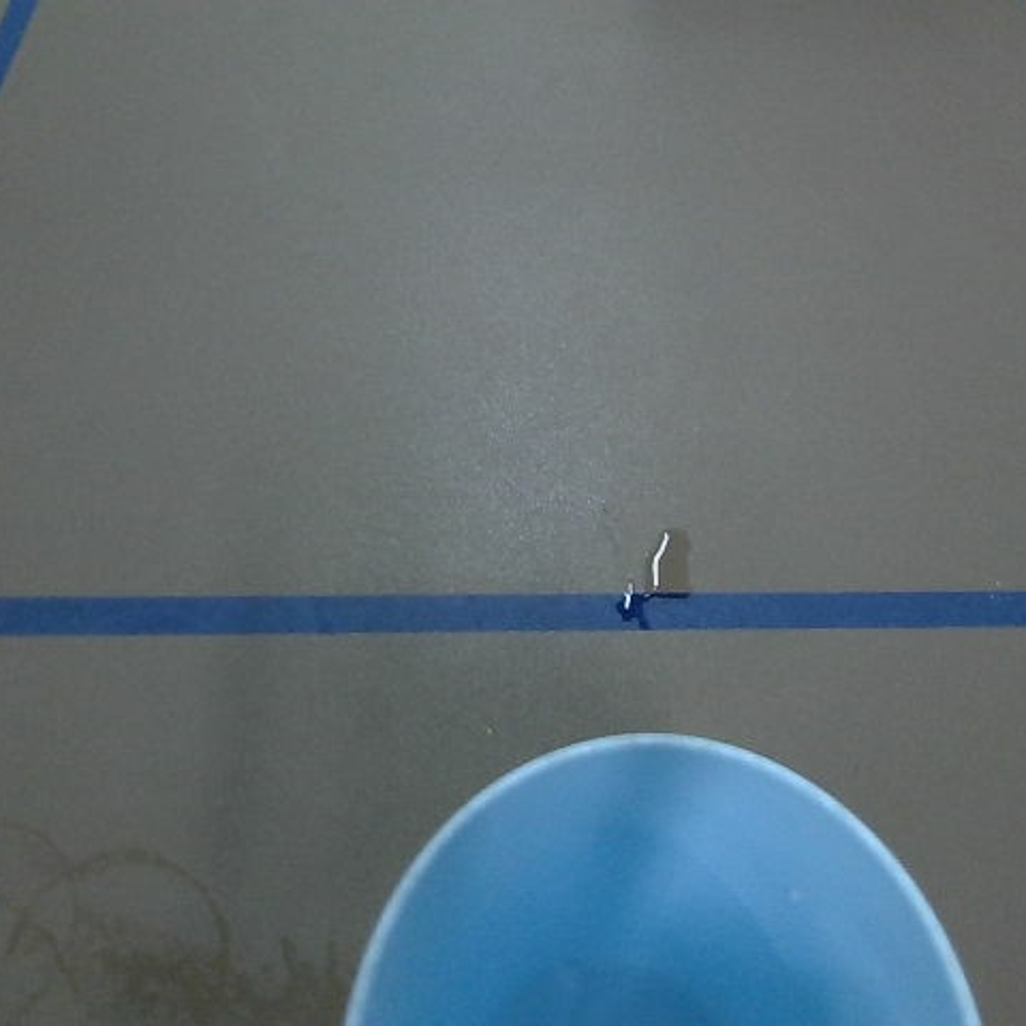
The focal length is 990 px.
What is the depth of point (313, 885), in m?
0.208
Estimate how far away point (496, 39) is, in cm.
35.9
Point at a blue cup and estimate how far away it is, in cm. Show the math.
Position in the image: (755, 888)
Edges: (402, 880), (911, 880)
Apparent size = 911 - 402 = 509 px
True size ≈ 8.0 cm
Distance = focal length * true size / apparent size = 990 * 8.0 / 509 = 15.6 cm
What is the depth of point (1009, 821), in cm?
22.5
